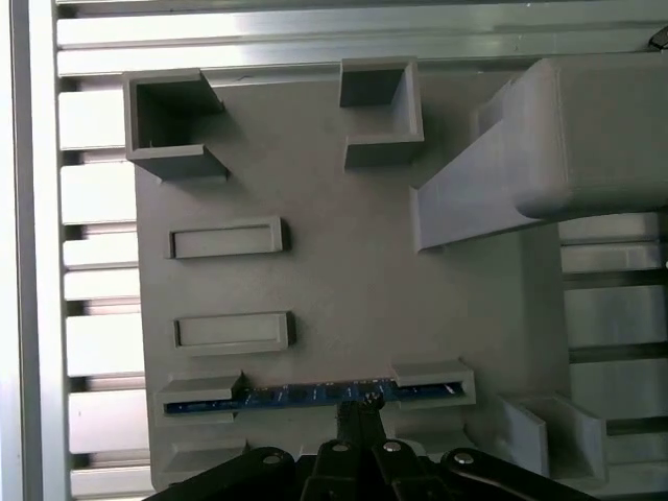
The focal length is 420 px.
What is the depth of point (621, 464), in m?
0.221
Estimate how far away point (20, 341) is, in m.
0.212
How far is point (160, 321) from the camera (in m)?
0.208
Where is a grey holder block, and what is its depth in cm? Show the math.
Location: (379, 93)
Opposite edges: (376, 59), (385, 165)
Apparent size = sqrt((385 - 376)**2 + (165 - 59)**2) = 106 px
Actual size ~ 4.8 cm
Depth = focal length * actual size / apparent size = 420 * 4.8 / 106 = 19.0 cm
